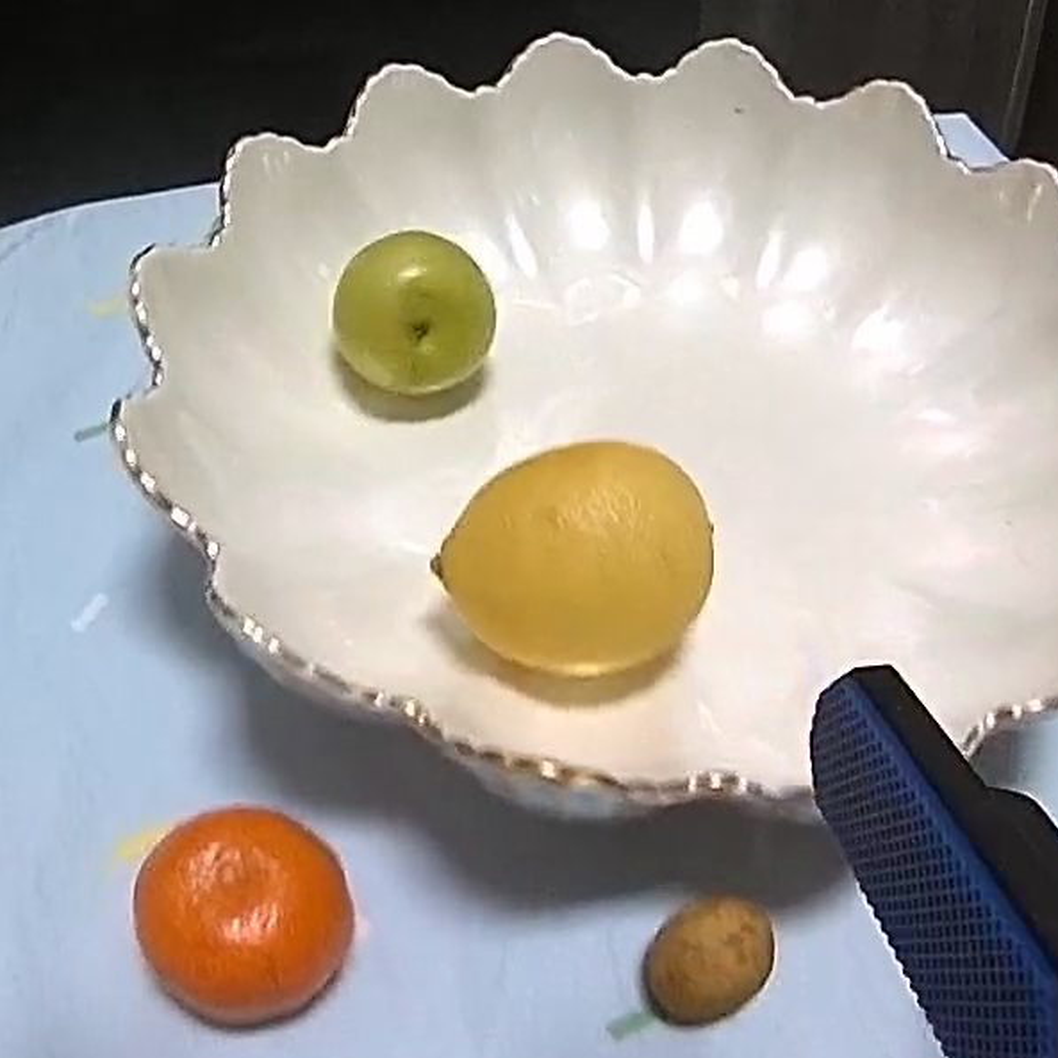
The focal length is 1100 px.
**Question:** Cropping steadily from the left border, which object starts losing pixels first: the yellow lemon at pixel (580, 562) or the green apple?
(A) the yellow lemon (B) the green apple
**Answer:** B

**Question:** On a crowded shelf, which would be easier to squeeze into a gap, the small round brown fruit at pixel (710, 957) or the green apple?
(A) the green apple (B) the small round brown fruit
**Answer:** B

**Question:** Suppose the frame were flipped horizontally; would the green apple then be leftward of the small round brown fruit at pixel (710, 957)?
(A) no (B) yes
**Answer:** A

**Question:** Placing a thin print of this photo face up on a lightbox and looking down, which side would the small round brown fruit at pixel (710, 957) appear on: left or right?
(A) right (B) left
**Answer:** A

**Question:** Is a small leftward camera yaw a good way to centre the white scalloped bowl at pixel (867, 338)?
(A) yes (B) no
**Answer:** B

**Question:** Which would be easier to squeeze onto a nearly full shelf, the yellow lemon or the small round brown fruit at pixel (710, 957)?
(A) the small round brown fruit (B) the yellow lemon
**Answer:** A

